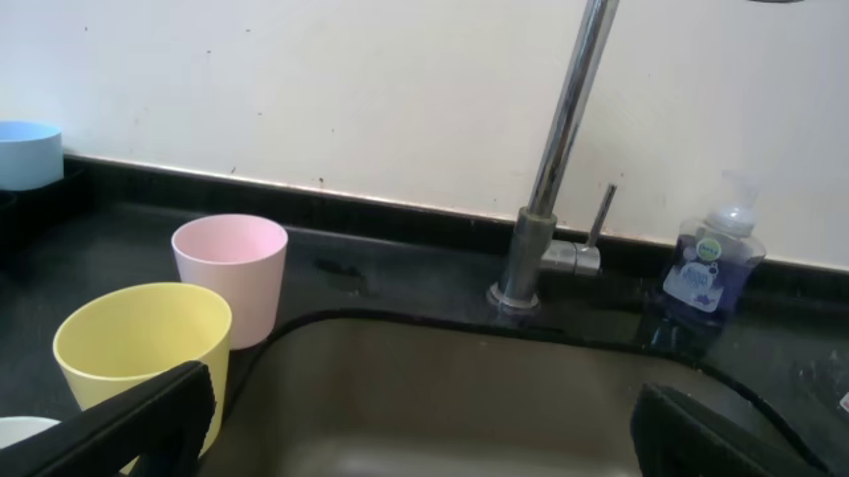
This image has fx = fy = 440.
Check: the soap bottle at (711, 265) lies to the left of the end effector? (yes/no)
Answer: no
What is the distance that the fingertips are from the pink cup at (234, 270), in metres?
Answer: 0.221
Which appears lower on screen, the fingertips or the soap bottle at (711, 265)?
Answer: the fingertips
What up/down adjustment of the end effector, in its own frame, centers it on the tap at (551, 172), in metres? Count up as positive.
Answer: -0.050
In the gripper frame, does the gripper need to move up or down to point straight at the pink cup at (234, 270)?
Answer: down
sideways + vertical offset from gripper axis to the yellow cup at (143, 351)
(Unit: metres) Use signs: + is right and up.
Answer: [-0.162, -0.095]
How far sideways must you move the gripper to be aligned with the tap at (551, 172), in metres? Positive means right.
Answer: 0.107
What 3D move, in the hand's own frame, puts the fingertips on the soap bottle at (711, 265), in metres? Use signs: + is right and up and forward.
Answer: [0.285, -0.150, 0.307]
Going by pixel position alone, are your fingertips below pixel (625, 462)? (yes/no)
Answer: no
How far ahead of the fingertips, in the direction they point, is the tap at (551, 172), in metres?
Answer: 0.297
